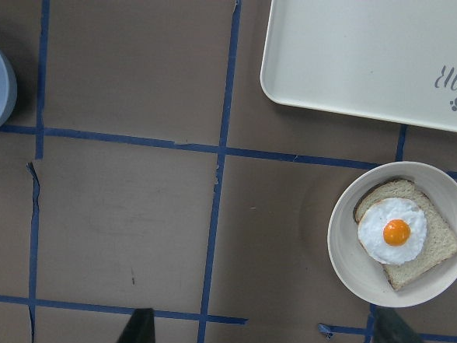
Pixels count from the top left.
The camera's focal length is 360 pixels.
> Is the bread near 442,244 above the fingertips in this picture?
Yes.
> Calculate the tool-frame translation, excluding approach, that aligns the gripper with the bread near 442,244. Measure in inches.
10.7 inches to the right and 2.1 inches down.
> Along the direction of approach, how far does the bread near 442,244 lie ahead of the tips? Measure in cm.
About 32.2 centimetres.
